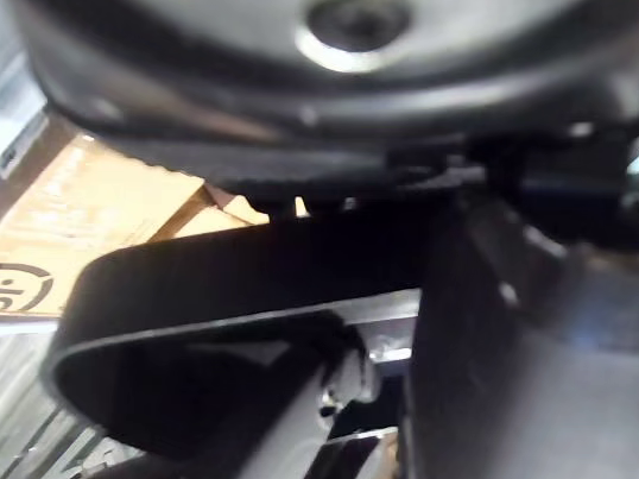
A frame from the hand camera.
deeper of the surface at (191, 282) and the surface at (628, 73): The surface at (191, 282)
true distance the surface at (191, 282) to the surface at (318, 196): 0.034 m
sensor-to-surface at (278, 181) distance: 0.065 m
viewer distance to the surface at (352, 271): 0.075 m
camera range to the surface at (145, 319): 0.076 m
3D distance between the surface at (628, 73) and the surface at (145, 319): 0.092 m
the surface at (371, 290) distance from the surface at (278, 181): 0.029 m
